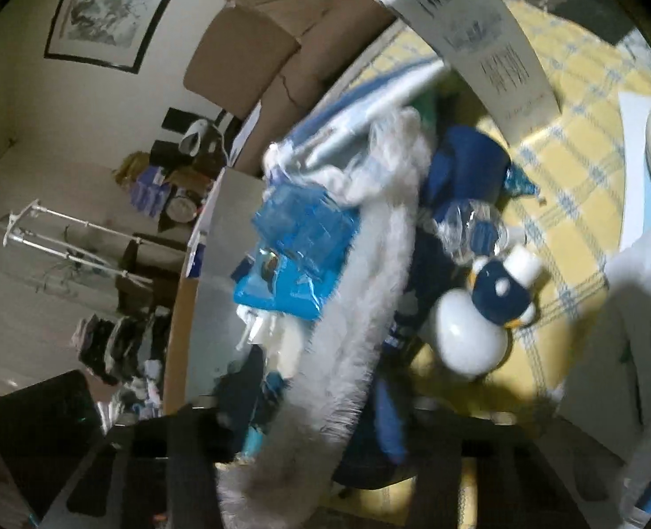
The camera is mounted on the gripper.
white fluffy strip position in the image: (355, 340)
